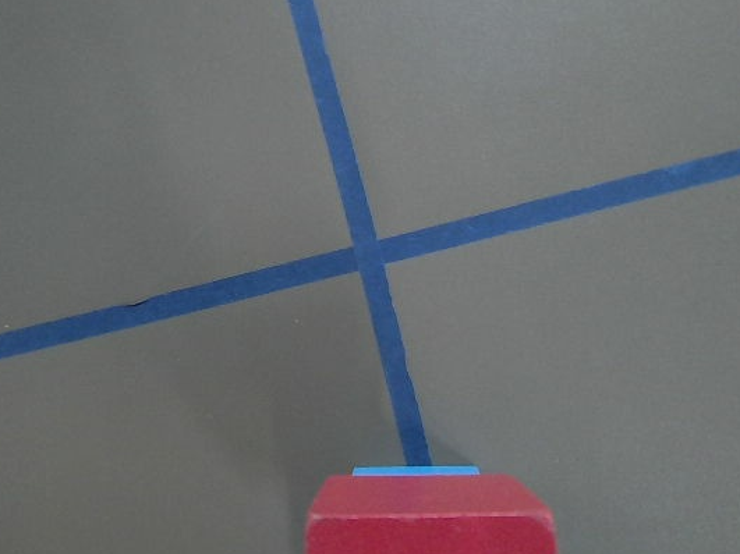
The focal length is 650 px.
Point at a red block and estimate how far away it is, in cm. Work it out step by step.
Position in the image: (385, 535)
Edges: (307, 534), (553, 534)
Apparent span = 553 - 307 = 246 px
True span ≈ 5.6 cm
Distance = focal length * true span / apparent span = 650 * 5.6 / 246 = 14.8 cm
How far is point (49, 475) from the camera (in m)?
0.257
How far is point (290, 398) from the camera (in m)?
0.255
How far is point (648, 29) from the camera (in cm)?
25.7
